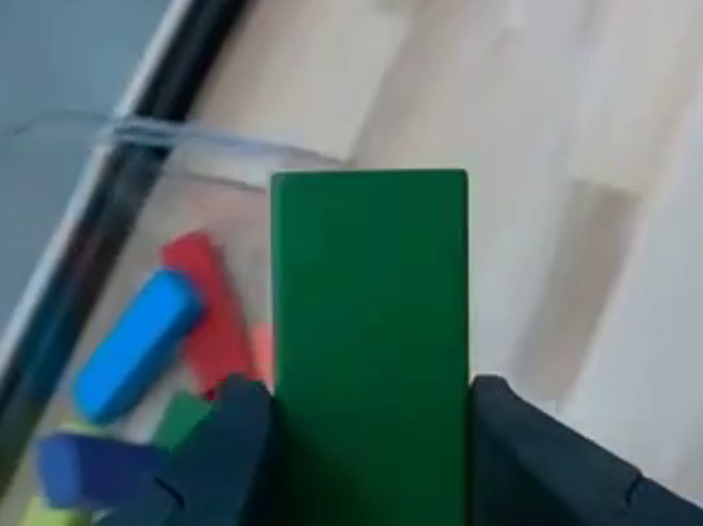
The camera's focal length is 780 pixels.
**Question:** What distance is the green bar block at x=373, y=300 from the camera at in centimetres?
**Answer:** 10cm

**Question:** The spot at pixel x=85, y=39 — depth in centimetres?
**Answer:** 155cm

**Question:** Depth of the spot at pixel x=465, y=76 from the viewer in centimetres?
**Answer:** 37cm

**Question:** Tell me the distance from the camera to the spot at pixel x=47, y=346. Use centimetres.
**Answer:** 37cm

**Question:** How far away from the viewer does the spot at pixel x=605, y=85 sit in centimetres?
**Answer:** 35cm

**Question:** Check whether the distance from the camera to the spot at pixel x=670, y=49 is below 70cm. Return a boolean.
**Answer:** True

